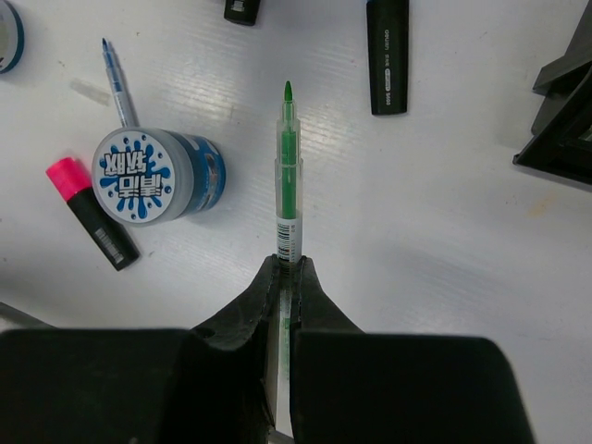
Input: How far is point <226, 111> from me, looking through this camera?
Output: 280 mm.
Input: Tell me if point <169, 141> is nearer to the camera than 500 mm. Reply YES or NO.
Output: YES.
Input: Between point <326, 46> and point <9, 271>, how much farther out is the latter?
Output: 90 mm.
Input: What's the range from the camera to point <12, 121>?
Output: 322 mm.
Input: the depth at point <565, 317>?
Output: 250 mm.
